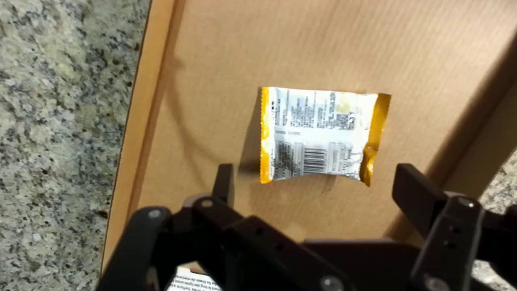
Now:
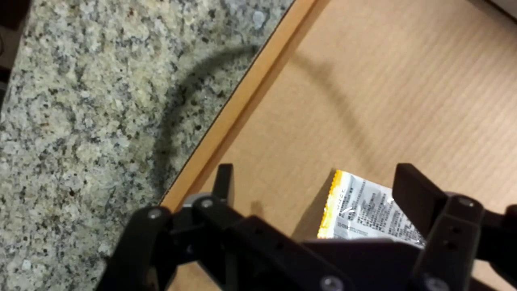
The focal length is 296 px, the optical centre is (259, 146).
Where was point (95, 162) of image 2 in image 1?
[52, 140]
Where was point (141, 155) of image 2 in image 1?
[89, 123]
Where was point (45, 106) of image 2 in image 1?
out of view
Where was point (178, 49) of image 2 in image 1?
[78, 12]
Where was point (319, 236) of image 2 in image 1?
[262, 146]
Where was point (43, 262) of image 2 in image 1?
[50, 231]
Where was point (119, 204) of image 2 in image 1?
[90, 168]
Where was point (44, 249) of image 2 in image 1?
[45, 222]
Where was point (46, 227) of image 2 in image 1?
[37, 205]
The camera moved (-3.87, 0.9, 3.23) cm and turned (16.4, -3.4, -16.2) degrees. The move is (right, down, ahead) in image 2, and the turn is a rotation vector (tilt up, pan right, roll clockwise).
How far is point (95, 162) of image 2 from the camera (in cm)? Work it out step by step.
Match in image 1: (52, 140)
Lens distortion: small
Corrected for the turn = (52, 140) rotated by (-16.4, 3.4, 16.2) degrees = (73, 169)
Parallax in x = 73 - 95 = -22 px
Pixels from centre = 73 - 259 = -186 px
Depth = (focal length * move right - pixels from centre * move ahead) / parallax = (296 * (-3.87) - (-186) * 3.23) / (-22) = (-1145.52 - (-600.78)) / (-22) = -544.74 / (-22) = 24.8 cm
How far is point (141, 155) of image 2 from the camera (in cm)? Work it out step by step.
Match in image 1: (89, 123)
Lens distortion: small
Corrected for the turn = (89, 123) rotated by (-16.4, 3.4, 16.2) degrees = (113, 164)
Parallax in x = 113 - 141 = -28 px
Pixels from centre = 113 - 259 = -146 px
Depth = (focal length * move right - pixels from centre * move ahead) / parallax = (296 * (-3.87) - (-146) * 3.23) / (-28) = (-1145.52 - (-471.58)) / (-28) = -673.94 / (-28) = 24.1 cm
